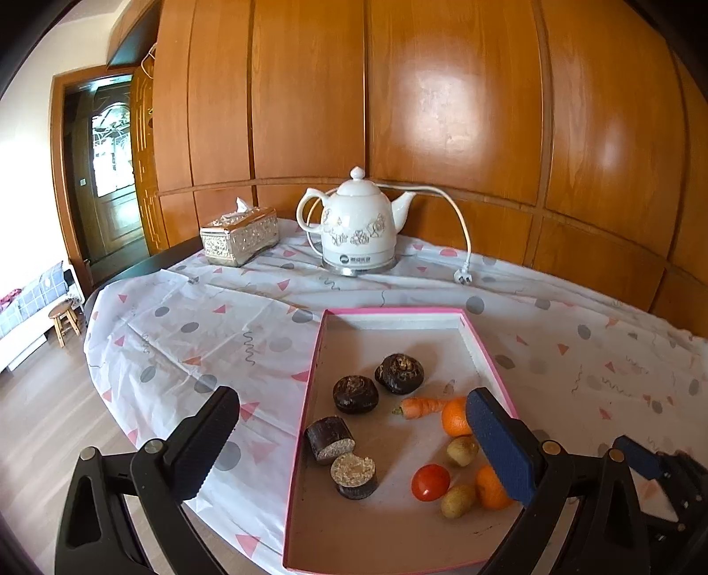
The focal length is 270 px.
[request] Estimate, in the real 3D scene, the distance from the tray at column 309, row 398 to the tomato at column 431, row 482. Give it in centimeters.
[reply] Around 13.0 cm.
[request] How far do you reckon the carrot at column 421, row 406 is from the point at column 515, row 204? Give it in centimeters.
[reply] Around 45.5 cm.
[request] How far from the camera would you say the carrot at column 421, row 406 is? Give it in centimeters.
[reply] Around 22.6 cm.
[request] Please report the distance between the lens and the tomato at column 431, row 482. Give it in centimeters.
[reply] Around 16.0 cm.
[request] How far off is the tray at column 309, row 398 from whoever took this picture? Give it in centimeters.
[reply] Around 23.7 cm.
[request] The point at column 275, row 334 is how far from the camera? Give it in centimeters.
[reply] Around 35.4 cm.
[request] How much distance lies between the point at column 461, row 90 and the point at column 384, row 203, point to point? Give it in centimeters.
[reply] Around 29.7 cm.
